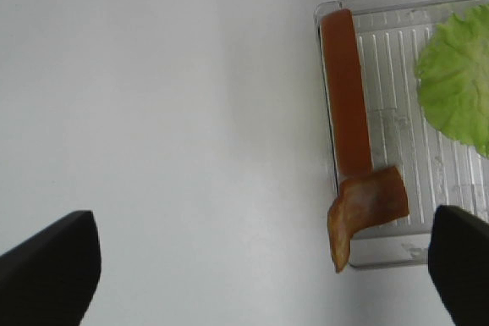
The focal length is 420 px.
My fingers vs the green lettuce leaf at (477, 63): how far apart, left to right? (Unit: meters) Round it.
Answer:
right 0.17
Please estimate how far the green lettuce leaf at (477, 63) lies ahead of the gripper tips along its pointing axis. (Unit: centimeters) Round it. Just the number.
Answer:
21
